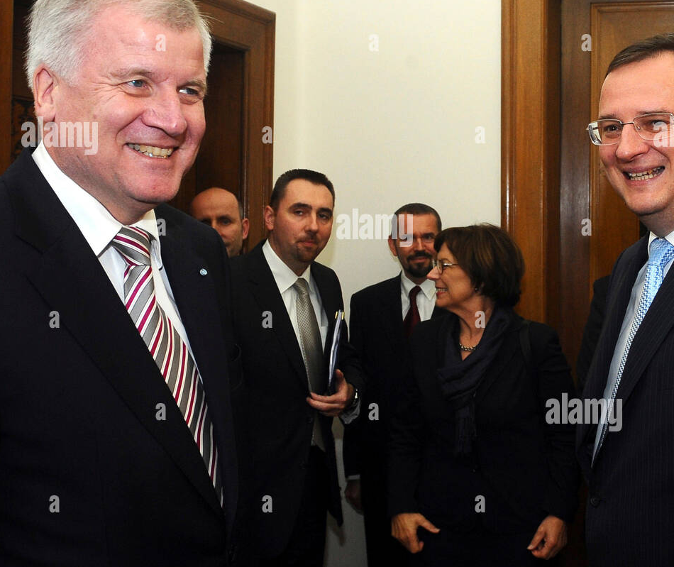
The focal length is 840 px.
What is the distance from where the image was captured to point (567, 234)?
3.61 meters

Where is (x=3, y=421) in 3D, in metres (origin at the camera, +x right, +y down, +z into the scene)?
(-0.46, 0.19, 1.18)

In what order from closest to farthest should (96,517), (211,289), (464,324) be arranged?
(96,517) < (211,289) < (464,324)

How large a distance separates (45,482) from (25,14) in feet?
6.64

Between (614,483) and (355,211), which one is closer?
(614,483)

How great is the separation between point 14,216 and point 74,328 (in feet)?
0.61

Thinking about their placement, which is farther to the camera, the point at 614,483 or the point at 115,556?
the point at 614,483

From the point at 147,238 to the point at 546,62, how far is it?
2494 millimetres

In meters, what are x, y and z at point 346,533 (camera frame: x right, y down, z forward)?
(0.04, 1.11, 3.77)

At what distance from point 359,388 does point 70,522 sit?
1.99 metres

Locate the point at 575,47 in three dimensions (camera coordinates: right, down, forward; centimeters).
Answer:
(104, -103, 360)

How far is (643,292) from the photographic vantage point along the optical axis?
5.71ft

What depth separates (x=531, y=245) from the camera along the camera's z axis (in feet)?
11.4

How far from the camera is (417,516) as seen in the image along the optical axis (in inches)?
110

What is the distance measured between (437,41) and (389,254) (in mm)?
960

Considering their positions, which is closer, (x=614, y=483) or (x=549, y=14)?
(x=614, y=483)

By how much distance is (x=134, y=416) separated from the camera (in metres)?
1.25

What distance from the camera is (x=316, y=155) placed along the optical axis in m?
3.88

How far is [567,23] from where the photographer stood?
3.61 metres

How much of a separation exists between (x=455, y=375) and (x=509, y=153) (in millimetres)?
1166

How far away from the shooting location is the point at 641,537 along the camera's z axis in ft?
4.98

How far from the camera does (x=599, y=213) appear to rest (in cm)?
358

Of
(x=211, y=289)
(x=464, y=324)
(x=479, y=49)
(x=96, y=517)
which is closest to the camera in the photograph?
(x=96, y=517)
